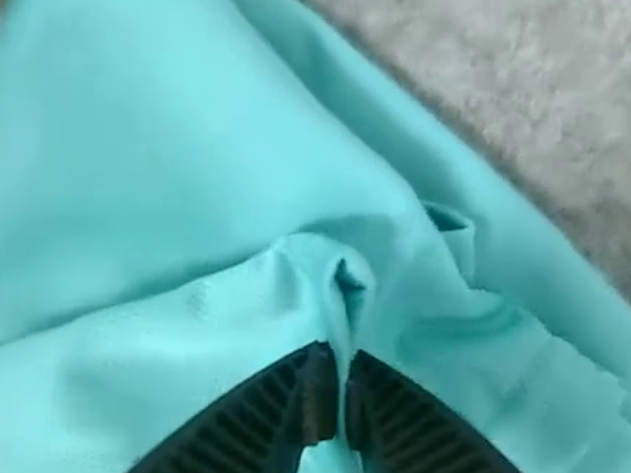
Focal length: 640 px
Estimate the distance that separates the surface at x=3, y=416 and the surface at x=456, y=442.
Roughly 0.105 meters in a straight line.
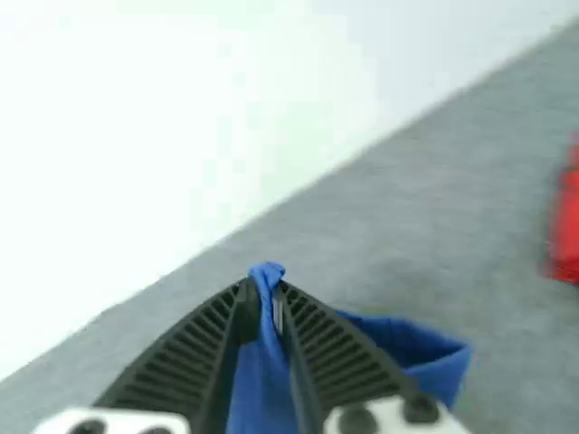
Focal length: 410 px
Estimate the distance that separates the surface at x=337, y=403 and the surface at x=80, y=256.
Roughly 0.480 meters in a straight line.
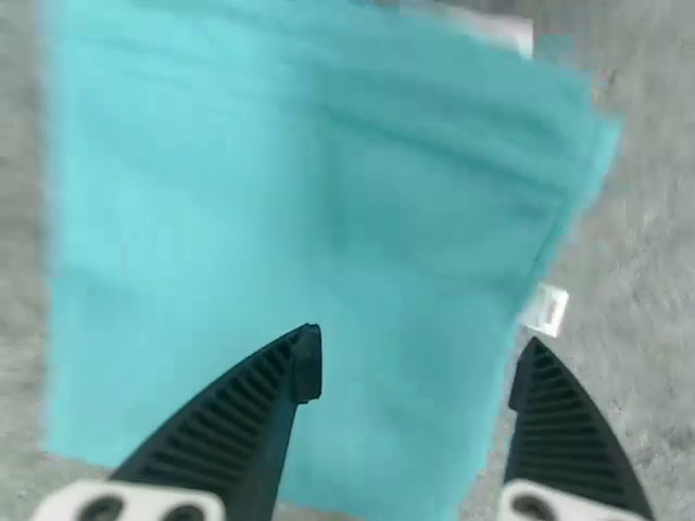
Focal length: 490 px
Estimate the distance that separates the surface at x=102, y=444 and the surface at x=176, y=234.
Roughly 0.110 meters in a straight line.
